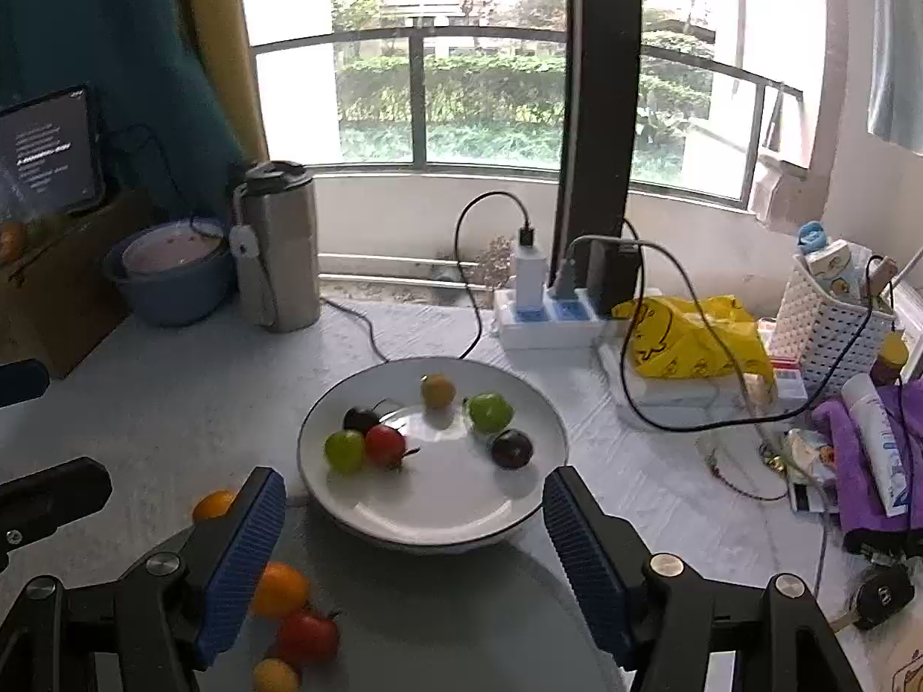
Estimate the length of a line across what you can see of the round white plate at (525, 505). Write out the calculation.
True size: about 17.6 cm
Edge pixels: (296, 455), (568, 455)
Apparent size = 568 - 296 = 272 px
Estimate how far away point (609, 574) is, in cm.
7.4
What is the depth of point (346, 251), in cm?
202.1
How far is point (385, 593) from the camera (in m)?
0.234
